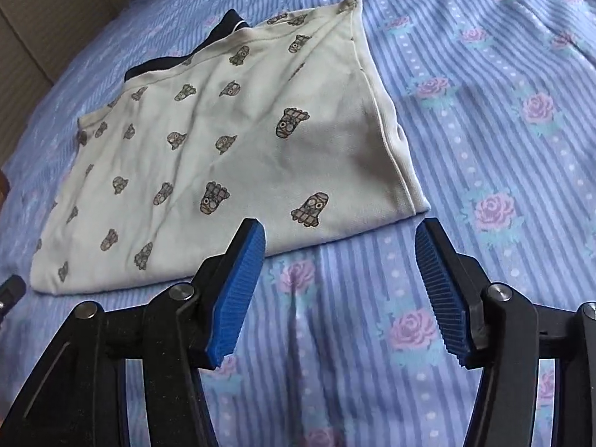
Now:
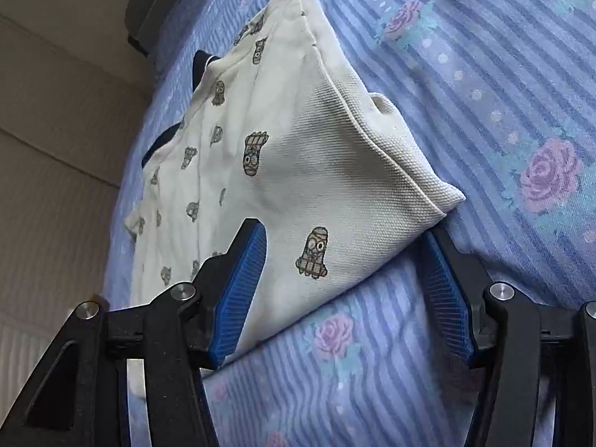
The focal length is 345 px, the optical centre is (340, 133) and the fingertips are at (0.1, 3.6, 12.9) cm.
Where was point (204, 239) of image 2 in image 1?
[186, 171]
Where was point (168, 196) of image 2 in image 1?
[150, 117]
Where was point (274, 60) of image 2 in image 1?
[322, 63]
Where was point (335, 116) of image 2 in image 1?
[369, 126]
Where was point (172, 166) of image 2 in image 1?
[163, 92]
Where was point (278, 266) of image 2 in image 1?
[275, 210]
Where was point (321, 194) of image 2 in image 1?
[333, 172]
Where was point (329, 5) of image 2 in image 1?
[372, 42]
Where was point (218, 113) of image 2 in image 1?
[235, 71]
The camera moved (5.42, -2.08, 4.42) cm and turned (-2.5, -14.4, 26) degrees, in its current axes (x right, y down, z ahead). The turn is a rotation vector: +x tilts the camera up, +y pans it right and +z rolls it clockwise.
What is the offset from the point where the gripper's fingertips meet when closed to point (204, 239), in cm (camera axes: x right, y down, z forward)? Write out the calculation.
Match in image 1: (186, 171)
Lens distortion: noticeable, but triangulation still works here
With the camera's turn undone = (186, 171) rotated by (2.5, 14.4, -26) degrees = (305, 195)
Parallax in x = 305 - 204 = 101 px
Pixels from centre = 305 - 340 = -35 px
Depth = (focal length * move right - pixels from centre * move ahead) / parallax = (345 * 5.42 - (-35) * 4.42) / 101 = (1869.9 - (-154.7)) / 101 = 2024.6 / 101 = 20.0 cm
Right of the camera ~ -8.7 cm
Down from the camera ~ 6.8 cm
Offset = (right, down, depth) - fingertips = (-8.7, 6.8, 20.0) - (0.1, 3.6, 12.9) = (-8.8, 3.2, 7.1) cm
Would the fingertips close on that exact spot? no
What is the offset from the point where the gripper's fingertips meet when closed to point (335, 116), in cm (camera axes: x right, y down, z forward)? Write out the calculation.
Match in image 1: (369, 126)
Lens distortion: small
With the camera's turn undone = (369, 126) rotated by (2.5, 14.4, -26) degrees = (447, 78)
Parallax in x = 447 - 335 = 112 px
Pixels from centre = 447 - 340 = 107 px
Depth = (focal length * move right - pixels from centre * move ahead) / parallax = (345 * 5.42 - 107 * 4.42) / 112 = (1869.9 - 472.94) / 112 = 1396.96 / 112 = 12.5 cm
Right of the camera = (x - centre x) * depth / focal length = (335 - 340) * 12.5 / 345 = -0.2 cm
Down from the camera = (y - centre y) * depth / focal length = (116 - 133) * 12.5 / 345 = -0.6 cm
Offset = (right, down, depth) - fingertips = (-0.2, -0.6, 12.5) - (0.1, 3.6, 12.9) = (-0.3, -4.2, -0.4) cm
Would the fingertips close on that exact spot? no
